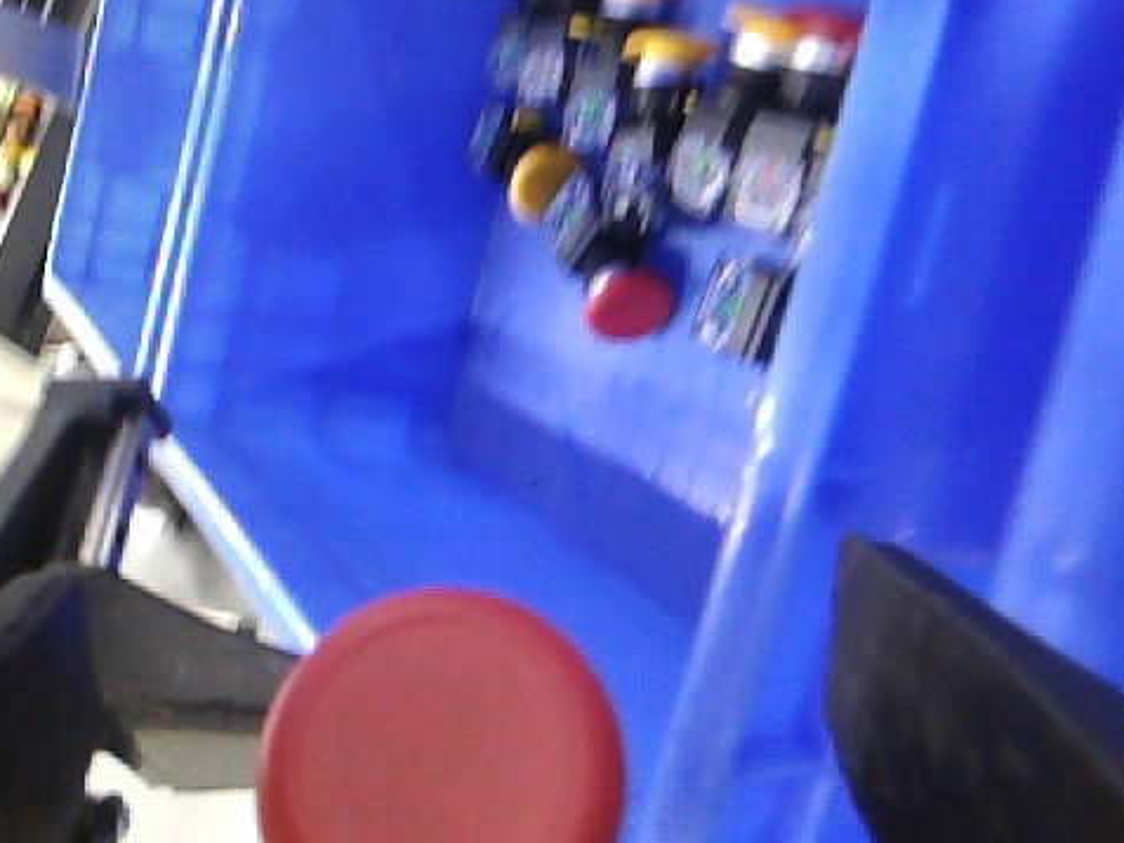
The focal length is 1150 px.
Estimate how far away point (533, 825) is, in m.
0.100
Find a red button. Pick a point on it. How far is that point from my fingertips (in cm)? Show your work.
Where the fingertips would meet: at (459, 642), depth ≈ 11.7 cm
Red button: at (439, 752), depth ≈ 10.4 cm
Ahead = object depth - fingertip depth = 10.4 - 11.7 = -1.3 cm
Right of the fingertips ≈ -0.2 cm
Down from the fingertips ≈ 0.6 cm
Total distance = √(ahead² + right² + down²) = √((-1.3)² + (-0.2)² + 0.6²) = 1.4 cm
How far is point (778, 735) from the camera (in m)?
0.199
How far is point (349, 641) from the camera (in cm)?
10.8
